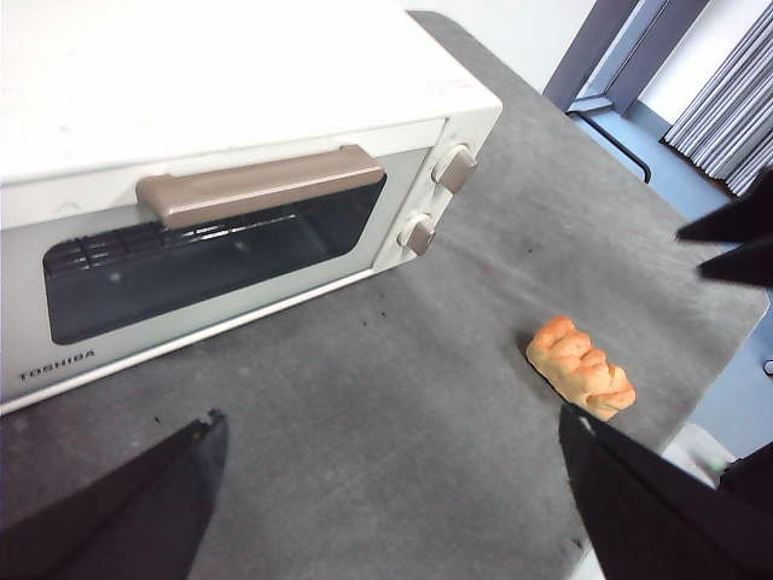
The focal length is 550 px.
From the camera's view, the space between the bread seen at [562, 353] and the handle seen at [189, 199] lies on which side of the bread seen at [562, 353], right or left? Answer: Left
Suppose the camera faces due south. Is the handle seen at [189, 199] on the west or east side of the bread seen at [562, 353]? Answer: East
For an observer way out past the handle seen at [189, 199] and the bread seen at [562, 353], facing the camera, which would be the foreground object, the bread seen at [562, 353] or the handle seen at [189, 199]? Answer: The bread
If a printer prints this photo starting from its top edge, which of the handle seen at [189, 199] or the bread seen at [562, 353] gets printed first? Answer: The handle
